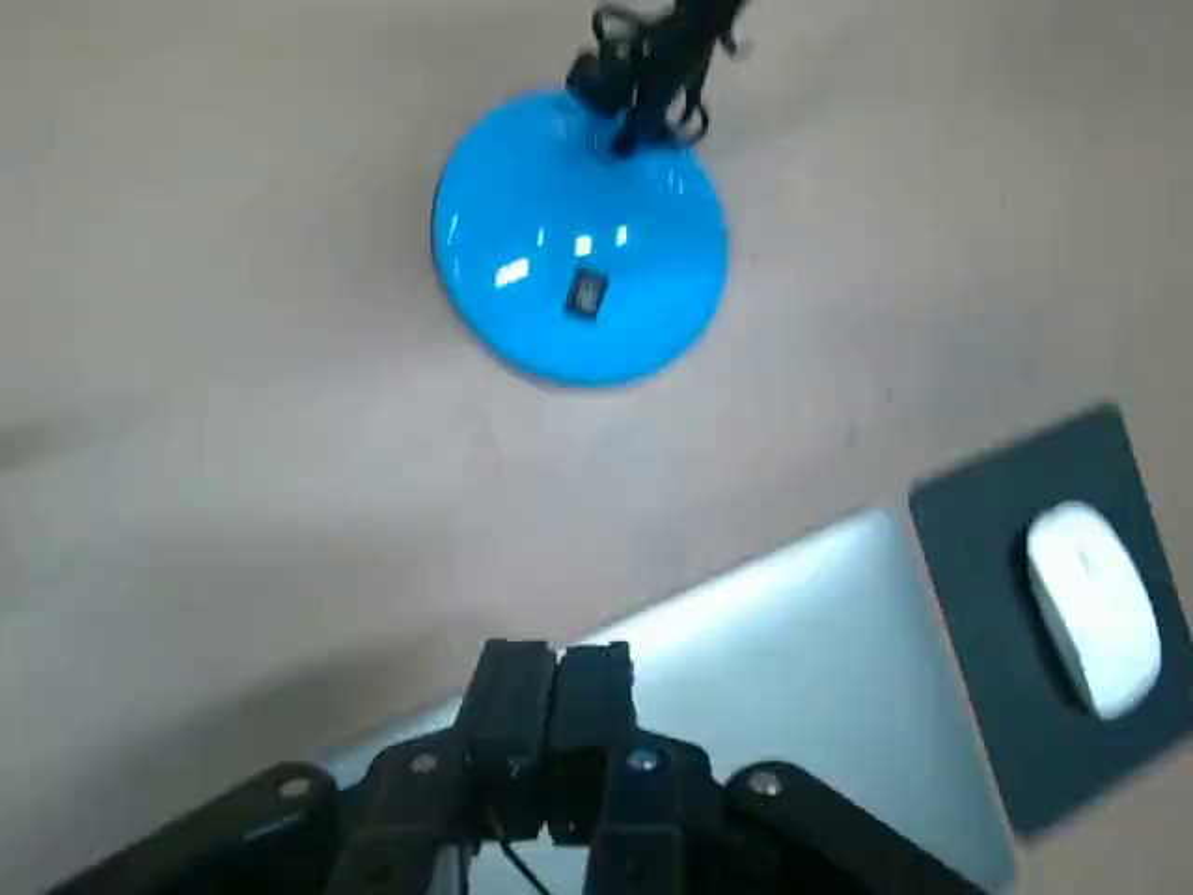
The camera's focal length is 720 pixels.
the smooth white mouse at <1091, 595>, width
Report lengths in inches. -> 2.3 inches
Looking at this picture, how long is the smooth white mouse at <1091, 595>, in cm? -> 11.7 centimeters
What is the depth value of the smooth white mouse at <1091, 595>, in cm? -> 38.4 centimeters
